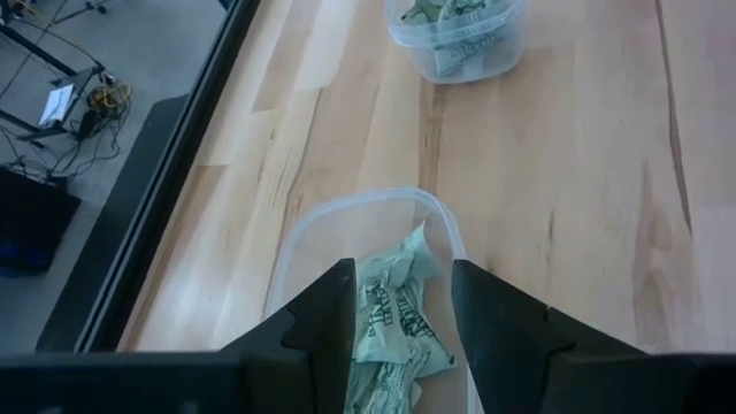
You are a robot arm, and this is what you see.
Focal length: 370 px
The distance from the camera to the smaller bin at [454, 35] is 20.8 cm.
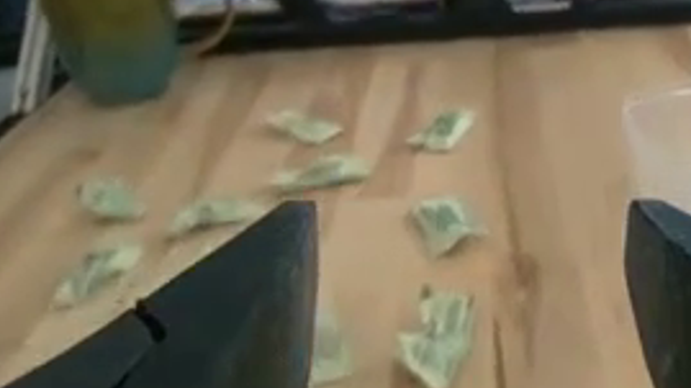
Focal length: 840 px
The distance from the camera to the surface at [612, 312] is 37.4 cm.
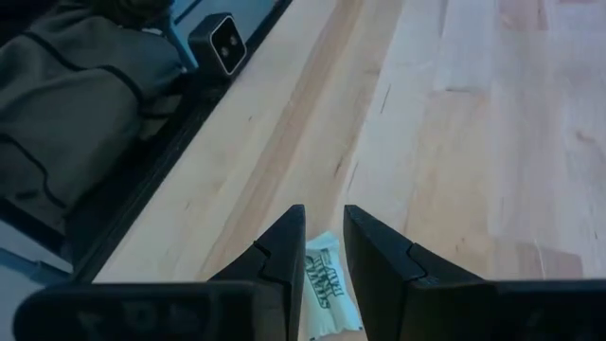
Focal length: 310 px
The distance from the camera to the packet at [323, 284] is 16.8 cm.
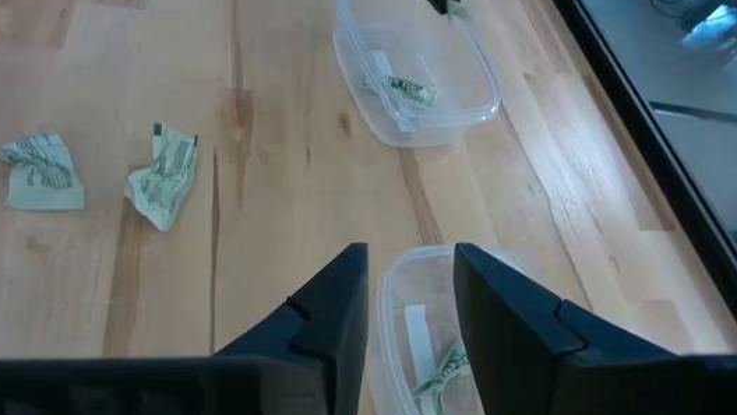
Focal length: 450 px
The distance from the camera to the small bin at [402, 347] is 23.7 cm.
